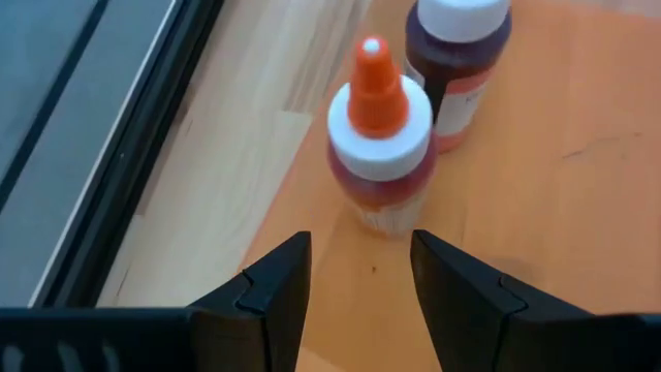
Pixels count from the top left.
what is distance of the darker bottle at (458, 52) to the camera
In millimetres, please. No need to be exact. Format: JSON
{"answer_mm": 112}
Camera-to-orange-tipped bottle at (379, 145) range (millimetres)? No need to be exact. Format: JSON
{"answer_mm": 97}
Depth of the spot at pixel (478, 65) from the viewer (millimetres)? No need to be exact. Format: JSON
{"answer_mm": 114}
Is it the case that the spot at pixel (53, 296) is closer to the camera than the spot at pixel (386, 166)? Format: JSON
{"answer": false}
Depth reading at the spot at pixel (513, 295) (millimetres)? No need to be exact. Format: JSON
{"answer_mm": 64}
